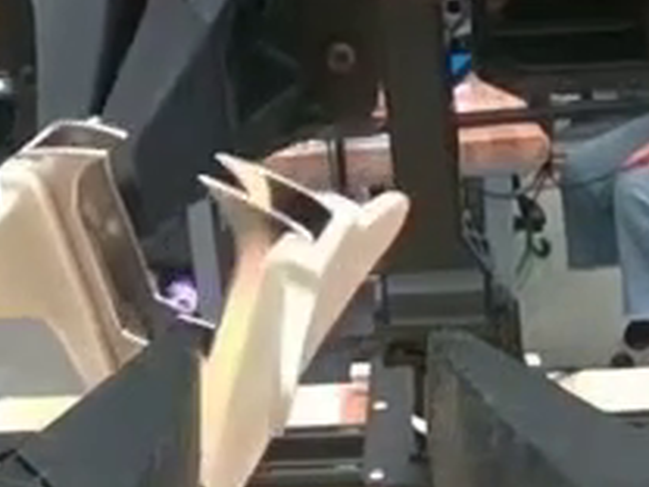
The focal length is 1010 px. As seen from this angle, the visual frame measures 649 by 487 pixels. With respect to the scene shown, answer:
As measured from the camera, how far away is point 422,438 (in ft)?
2.298

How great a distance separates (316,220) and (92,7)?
0.062 metres

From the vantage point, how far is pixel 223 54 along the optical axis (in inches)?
6.01

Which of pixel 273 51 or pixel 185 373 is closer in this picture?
pixel 185 373

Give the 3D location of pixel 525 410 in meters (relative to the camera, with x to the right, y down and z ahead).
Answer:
(0.017, 0.014, 0.088)

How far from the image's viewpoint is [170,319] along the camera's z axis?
12.4 cm

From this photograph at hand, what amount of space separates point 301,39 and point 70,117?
2.20 inches

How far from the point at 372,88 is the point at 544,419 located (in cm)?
11.4

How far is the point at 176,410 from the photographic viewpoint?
8.4 centimetres

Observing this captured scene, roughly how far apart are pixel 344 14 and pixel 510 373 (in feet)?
0.329

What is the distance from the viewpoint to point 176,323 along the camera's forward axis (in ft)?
0.406

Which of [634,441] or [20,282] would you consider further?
[20,282]

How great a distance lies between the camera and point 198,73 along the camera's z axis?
0.477 ft

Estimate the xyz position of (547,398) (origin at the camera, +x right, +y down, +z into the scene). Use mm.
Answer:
(19, 13, 90)

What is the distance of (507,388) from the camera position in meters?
0.092

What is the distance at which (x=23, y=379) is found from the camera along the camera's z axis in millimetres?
3148

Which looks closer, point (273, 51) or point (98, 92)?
point (98, 92)
